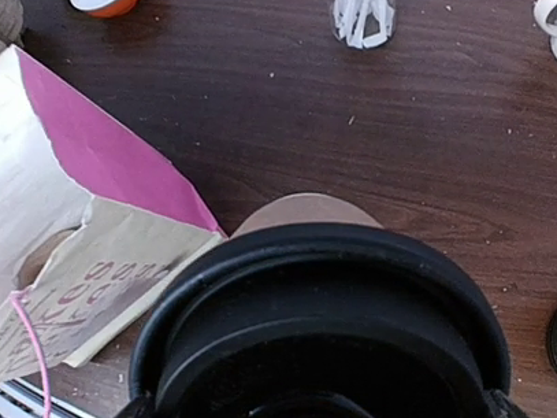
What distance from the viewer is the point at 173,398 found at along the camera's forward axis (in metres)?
0.083

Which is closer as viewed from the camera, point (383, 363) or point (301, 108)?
point (383, 363)

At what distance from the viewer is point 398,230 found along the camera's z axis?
1.398 feet

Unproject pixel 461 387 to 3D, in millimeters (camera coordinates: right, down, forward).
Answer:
(34, 34, 79)

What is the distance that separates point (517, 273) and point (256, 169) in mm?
278

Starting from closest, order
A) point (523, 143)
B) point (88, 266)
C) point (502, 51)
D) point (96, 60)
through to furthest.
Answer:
point (88, 266) < point (523, 143) < point (502, 51) < point (96, 60)

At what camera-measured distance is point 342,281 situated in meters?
0.085

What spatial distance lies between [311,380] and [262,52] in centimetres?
48.6

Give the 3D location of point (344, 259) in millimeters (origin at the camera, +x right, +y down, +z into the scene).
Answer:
(12, 10, 87)

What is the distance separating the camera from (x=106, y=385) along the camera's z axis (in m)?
0.443

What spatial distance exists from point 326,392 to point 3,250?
1.086ft

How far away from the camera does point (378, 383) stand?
0.083 meters

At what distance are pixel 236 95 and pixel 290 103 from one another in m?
0.065

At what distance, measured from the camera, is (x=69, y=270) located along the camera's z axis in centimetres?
23.5

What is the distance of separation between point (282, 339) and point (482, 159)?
1.338ft

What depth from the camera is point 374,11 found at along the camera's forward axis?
44.3 centimetres

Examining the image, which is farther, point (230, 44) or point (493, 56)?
point (230, 44)

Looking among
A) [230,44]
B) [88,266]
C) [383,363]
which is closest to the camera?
[383,363]

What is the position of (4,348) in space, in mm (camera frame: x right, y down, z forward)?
(-162, 84, 235)

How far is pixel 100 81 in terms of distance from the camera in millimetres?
564

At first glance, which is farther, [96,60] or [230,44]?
[96,60]

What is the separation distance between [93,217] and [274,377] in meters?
0.167

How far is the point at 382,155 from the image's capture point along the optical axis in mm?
451
